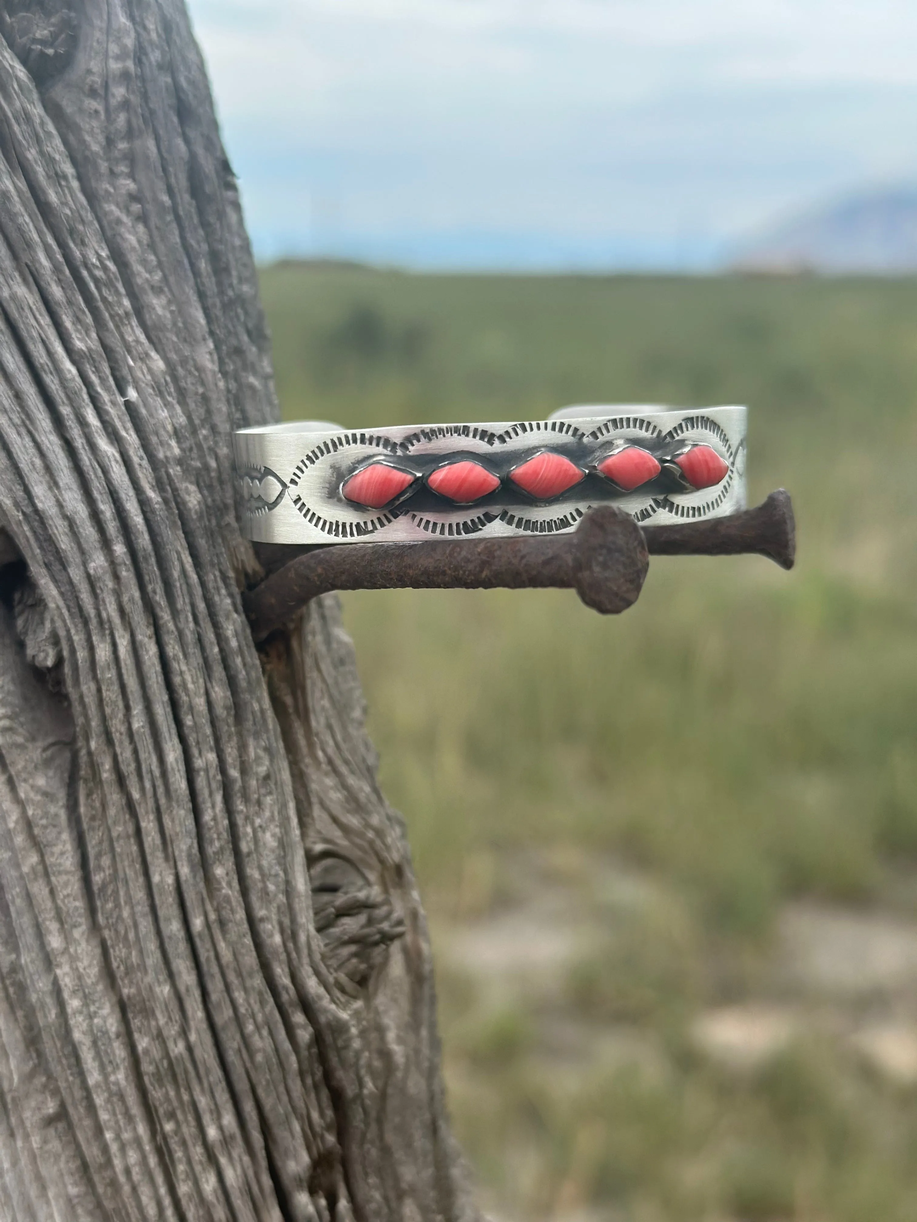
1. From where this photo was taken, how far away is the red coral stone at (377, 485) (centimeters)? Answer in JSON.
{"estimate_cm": 19.3}
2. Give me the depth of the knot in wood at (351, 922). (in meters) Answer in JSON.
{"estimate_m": 0.205}
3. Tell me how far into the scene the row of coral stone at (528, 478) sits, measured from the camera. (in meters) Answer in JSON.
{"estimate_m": 0.193}
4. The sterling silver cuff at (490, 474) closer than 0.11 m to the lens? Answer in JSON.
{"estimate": false}
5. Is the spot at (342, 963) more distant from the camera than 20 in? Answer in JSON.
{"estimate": false}
